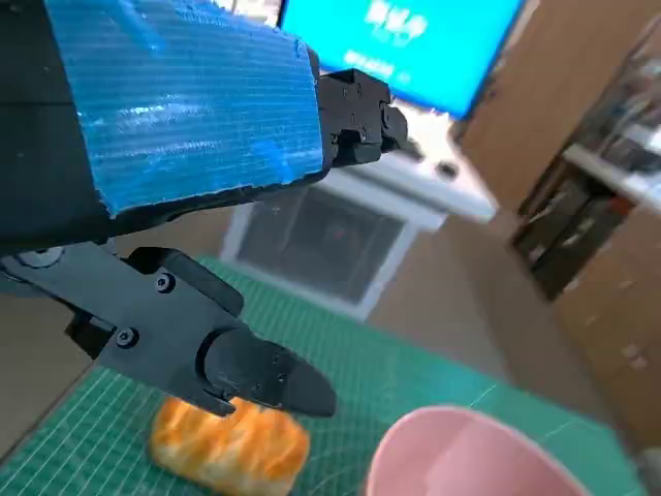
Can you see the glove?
no
is the bread further away than 0.2 meters from cam
yes
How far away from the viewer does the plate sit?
not in view
